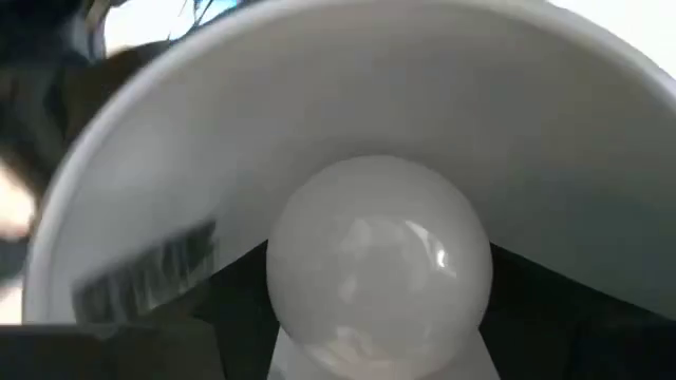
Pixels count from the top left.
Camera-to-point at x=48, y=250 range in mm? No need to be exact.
Its depth is about 69 mm.
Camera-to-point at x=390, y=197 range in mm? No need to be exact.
Its depth is about 74 mm.
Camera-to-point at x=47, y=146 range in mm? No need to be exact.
Its depth is about 125 mm.
